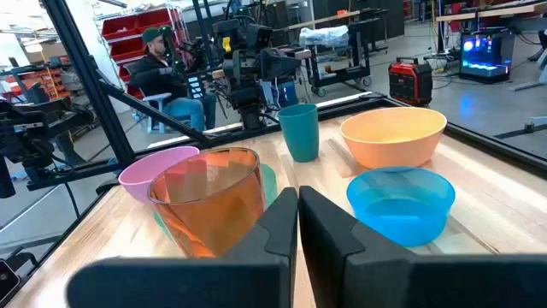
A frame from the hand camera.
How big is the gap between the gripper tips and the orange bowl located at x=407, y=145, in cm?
34.9 cm.
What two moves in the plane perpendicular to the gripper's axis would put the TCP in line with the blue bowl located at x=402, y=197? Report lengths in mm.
165 mm to the right, 132 mm down.
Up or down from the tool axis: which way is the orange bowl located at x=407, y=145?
Down.
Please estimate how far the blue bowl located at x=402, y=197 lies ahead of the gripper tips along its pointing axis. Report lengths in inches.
9.3 in.
